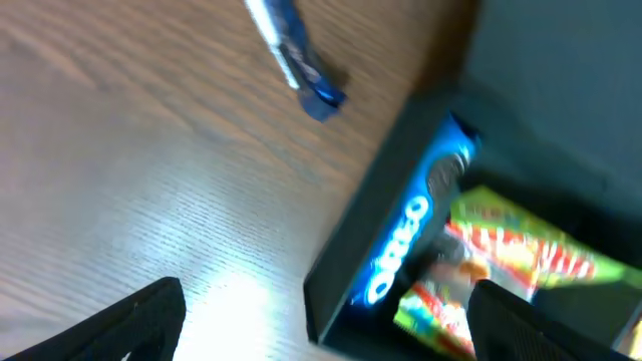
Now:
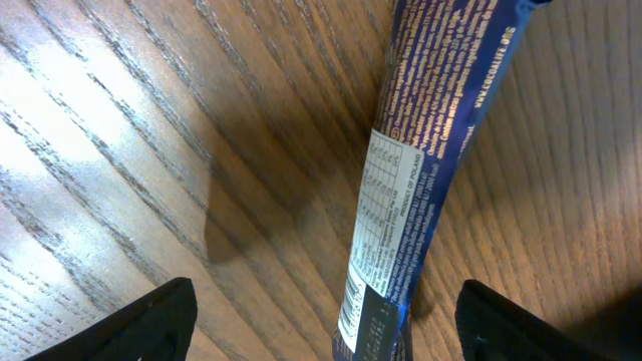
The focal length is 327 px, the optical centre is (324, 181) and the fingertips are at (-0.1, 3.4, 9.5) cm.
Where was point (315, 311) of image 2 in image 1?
[283, 102]
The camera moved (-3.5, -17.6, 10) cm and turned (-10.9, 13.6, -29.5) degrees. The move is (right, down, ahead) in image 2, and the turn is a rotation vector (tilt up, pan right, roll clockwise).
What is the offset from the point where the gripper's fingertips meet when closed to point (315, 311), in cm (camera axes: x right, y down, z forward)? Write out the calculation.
Same point in image 1: (283, 102)
Lens distortion: small
Without the rotation = (283, 102) rotated by (10.9, -13.6, 29.5) degrees = (266, -3)
Parallax in y = -3 − 311 = -314 px
Pixels from centre = -3 − 181 = -184 px
Depth = (focal length × move down − pixels from centre × move ahead) ÷ parallax = (327 × (-17.6) − (-184) × 10) ÷ (-314) = (-5755.2 − (-1840)) ÷ (-314) = -3915.2 ÷ (-314) = 12.5 cm
Right of the camera = (x − centre x) × depth ÷ focal length = (315 − 324) × 12.5 ÷ 327 = -0.3 cm
Down from the camera = (y − centre y) × depth ÷ focal length = (311 − 181) × 12.5 ÷ 327 = 5.0 cm
From the fingertips = (right, down, depth) − fingertips = (-0.3, 5.0, 12.5) − (-0.1, 3.4, 9.5) = (-0.2, 1.6, 3.0) cm
Between the fingers? no
